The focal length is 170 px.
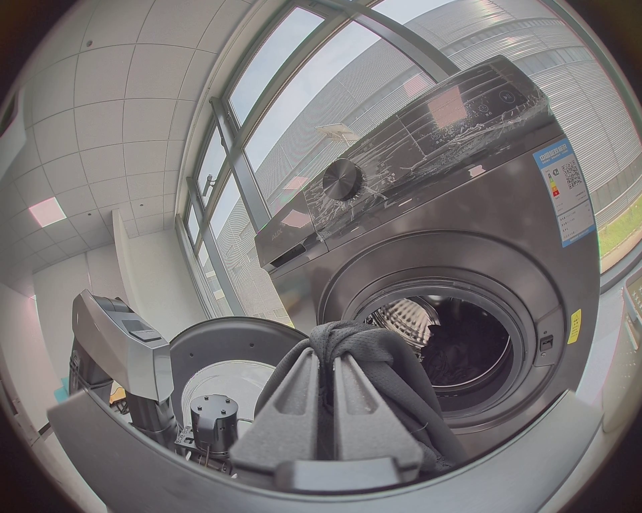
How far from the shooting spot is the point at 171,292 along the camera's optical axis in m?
2.718

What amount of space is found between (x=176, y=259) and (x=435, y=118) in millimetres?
4333

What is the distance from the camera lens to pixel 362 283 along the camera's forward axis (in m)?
0.277

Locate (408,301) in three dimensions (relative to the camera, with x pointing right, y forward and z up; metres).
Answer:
(0.278, 0.514, -0.148)

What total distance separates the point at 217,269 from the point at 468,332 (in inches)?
106.06

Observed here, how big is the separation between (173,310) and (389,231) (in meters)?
3.955

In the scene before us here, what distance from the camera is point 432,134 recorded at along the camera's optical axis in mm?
150

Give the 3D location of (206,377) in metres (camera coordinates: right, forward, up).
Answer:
(-0.227, 0.257, -0.239)

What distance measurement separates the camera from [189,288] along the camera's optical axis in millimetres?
2978

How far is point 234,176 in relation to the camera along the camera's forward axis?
1.356 meters

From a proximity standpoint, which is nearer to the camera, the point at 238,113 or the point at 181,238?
the point at 238,113

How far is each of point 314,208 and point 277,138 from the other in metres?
1.292

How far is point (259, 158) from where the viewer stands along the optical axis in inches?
53.78

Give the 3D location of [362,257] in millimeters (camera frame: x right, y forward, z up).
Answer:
(60, 258, -3)

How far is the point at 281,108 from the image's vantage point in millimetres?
1098

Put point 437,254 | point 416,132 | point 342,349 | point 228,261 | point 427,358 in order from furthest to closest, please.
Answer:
point 228,261 > point 427,358 > point 437,254 > point 416,132 > point 342,349

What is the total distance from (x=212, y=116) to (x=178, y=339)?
8.574 ft

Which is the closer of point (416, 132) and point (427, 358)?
point (416, 132)

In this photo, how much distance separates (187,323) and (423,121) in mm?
3988

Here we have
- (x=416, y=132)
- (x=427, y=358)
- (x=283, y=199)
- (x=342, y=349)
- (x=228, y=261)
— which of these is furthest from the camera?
(x=228, y=261)

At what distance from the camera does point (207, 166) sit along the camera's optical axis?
1.989 metres

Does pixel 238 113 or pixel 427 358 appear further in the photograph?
pixel 238 113

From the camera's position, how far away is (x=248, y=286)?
1997 mm
